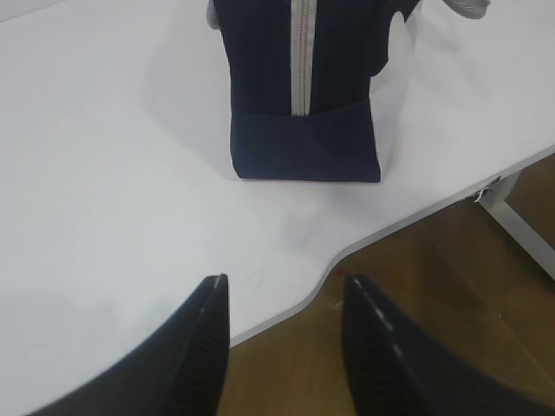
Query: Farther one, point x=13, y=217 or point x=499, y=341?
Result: point x=499, y=341
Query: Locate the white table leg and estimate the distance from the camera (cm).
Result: x=521, y=224, 117.3 cm
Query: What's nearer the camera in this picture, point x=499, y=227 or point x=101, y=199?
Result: point x=101, y=199
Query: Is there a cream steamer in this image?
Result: no
